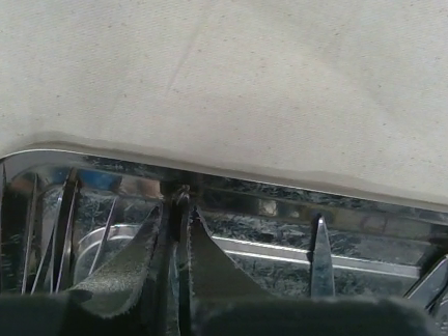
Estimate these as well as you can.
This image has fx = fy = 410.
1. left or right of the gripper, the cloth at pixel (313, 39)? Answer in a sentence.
Horizontally, the cloth is offset from the gripper to the right.
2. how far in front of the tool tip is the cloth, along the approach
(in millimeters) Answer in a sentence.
The fingertips would draw level with the cloth after a forward move of 30 mm.
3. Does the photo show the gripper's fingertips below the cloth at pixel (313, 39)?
Yes.
